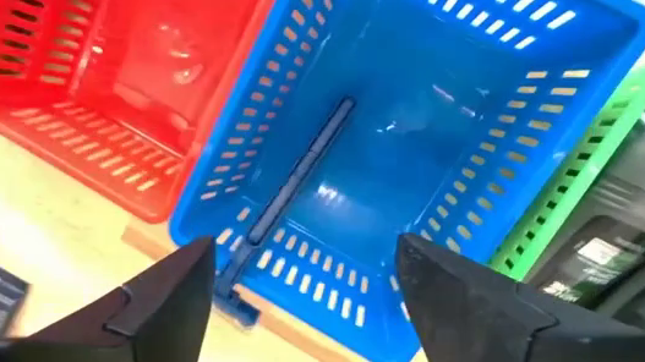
In the photo, the blue basket seen at <524, 116> appears, relative to the slim dark blue stick seen at <299, 176>, more to the right.
In this shot, the vertical image direction of the slim dark blue stick seen at <299, 176> with respect to the blue basket seen at <524, 116> is down.
